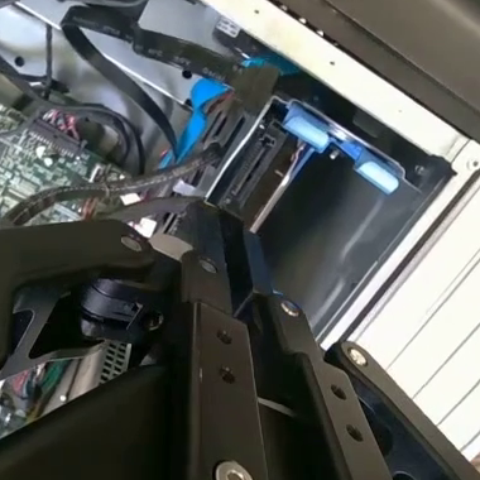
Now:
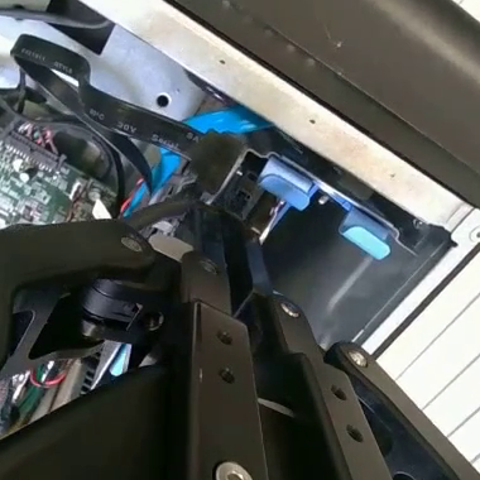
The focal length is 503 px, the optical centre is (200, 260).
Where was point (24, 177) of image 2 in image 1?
[48, 161]
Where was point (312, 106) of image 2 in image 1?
[332, 50]
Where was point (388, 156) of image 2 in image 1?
[396, 93]
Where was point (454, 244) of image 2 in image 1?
[453, 173]
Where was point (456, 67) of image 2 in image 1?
[450, 15]
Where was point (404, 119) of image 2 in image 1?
[409, 60]
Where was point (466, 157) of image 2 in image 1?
[462, 92]
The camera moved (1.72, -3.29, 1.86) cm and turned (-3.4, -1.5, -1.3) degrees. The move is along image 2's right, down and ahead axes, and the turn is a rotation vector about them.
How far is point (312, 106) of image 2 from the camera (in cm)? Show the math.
Same point in image 1: (332, 50)
Lens distortion: small
Without the rotation = (332, 50) rotated by (3.4, 1.5, 1.3) degrees = (355, 16)
Disparity in y = 16 - 106 = -90 px
Pixels from centre = 16 - 260 = -244 px
Depth = (focal length * move down - pixels from centre * move ahead) / disparity = (503 * (-3.29) - (-244) * 1.86) / (-90) = (-1654.87 - (-453.84)) / (-90) = -1201.03 / (-90) = 13.3 cm
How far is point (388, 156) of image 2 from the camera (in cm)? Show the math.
Same point in image 1: (396, 93)
Lens distortion: small
Without the rotation = (396, 93) rotated by (3.4, 1.5, 1.3) degrees = (420, 62)
Disparity in y = 62 - 156 = -94 px
Pixels from centre = 62 - 260 = -198 px
Depth = (focal length * move down - pixels from centre * move ahead) / disparity = (503 * (-3.29) - (-198) * 1.86) / (-94) = (-1654.87 - (-368.28)) / (-94) = -1286.59 / (-94) = 13.7 cm
